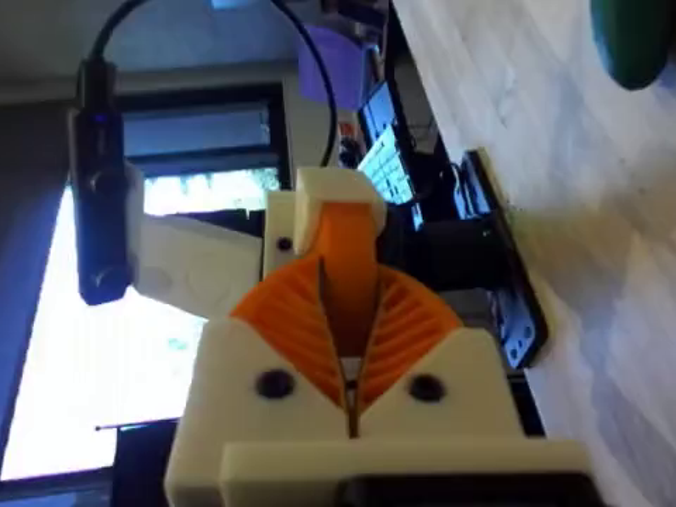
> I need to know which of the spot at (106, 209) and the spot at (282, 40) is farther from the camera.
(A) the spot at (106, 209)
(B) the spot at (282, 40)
B
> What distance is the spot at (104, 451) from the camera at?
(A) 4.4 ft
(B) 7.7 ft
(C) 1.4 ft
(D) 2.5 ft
B
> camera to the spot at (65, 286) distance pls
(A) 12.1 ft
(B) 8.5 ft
B
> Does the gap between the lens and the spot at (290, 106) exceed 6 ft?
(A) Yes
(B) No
A
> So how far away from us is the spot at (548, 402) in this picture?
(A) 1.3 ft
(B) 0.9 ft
A
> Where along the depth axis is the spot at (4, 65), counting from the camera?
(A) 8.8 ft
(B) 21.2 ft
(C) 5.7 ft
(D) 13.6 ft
A
